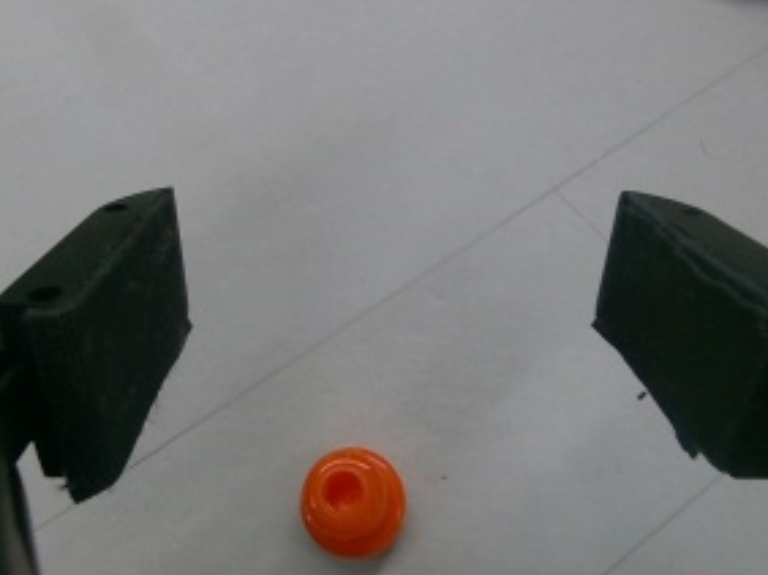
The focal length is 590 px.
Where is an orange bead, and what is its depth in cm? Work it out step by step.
Position in the image: (352, 489)
Opposite edges: (352, 448), (352, 557)
Apparent size = 557 − 448 = 109 px
True size ≈ 2.6 cm
Distance = focal length × true size ÷ apparent size = 590 × 2.6 ÷ 109 = 14.1 cm
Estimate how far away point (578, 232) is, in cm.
18.4
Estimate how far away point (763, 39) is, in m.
0.21
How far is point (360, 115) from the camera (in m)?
0.21
